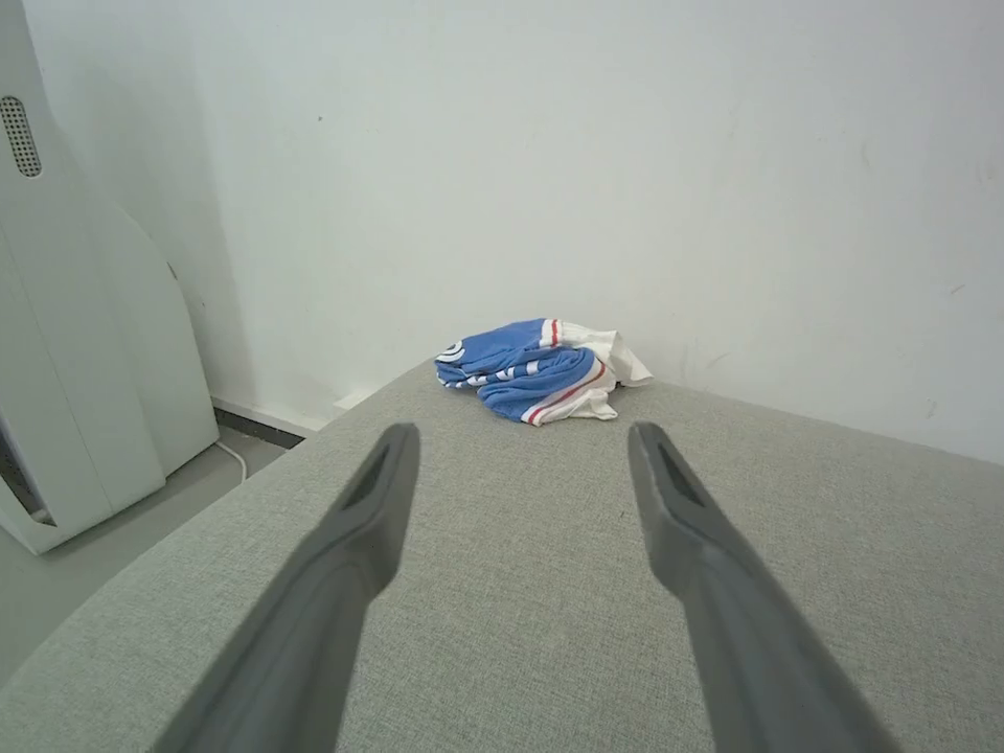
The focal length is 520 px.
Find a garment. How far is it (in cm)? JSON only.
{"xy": [542, 364], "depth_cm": 43.1}
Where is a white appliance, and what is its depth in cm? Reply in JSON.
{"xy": [40, 362], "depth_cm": 65.2}
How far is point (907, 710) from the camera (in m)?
0.217
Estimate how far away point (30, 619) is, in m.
0.660
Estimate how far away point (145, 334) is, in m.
0.798
